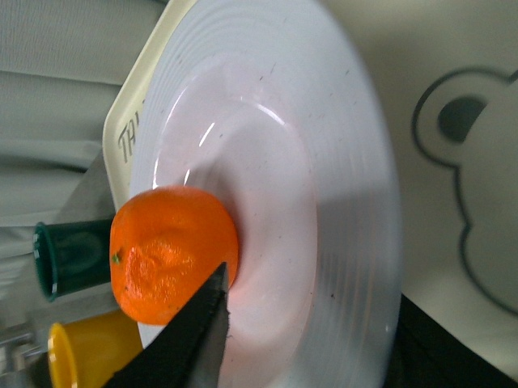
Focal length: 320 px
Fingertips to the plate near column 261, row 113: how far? 4 inches
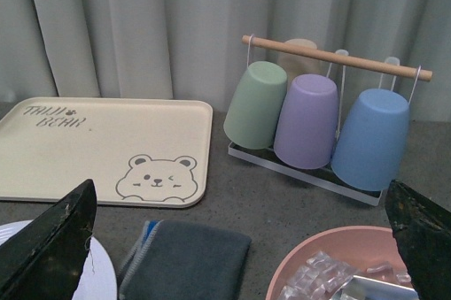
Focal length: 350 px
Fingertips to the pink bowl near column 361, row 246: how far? 11 inches
